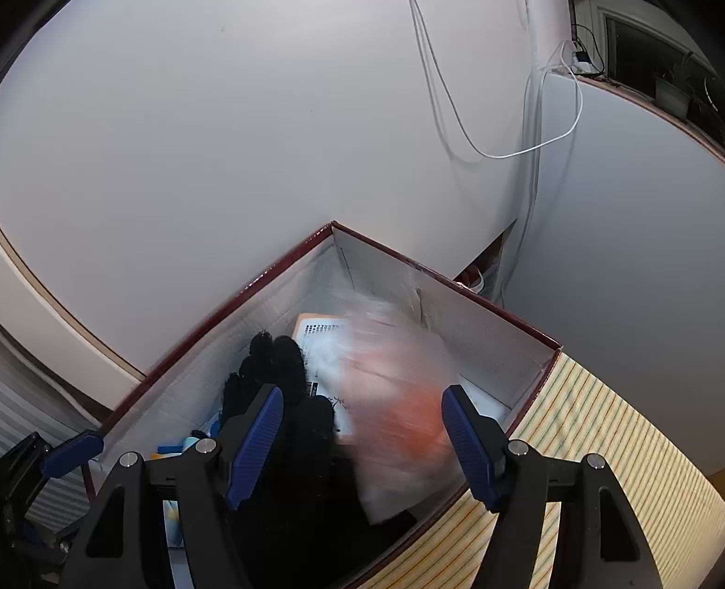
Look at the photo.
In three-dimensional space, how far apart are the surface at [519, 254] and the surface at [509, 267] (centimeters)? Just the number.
5.1

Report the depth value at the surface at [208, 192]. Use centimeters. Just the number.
14.8

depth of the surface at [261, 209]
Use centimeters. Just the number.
17.9

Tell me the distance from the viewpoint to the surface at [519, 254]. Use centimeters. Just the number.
57.2

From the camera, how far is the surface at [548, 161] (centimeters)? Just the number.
38.4

